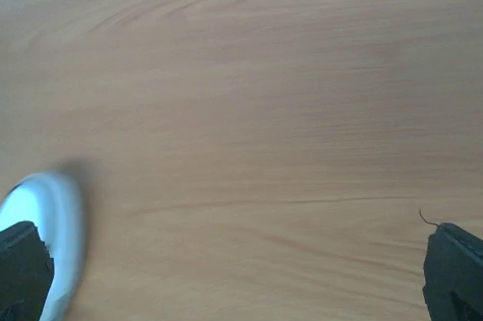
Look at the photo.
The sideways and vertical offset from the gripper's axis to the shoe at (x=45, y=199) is 145 mm to the left and 125 mm down.
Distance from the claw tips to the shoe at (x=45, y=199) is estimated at 253 mm.
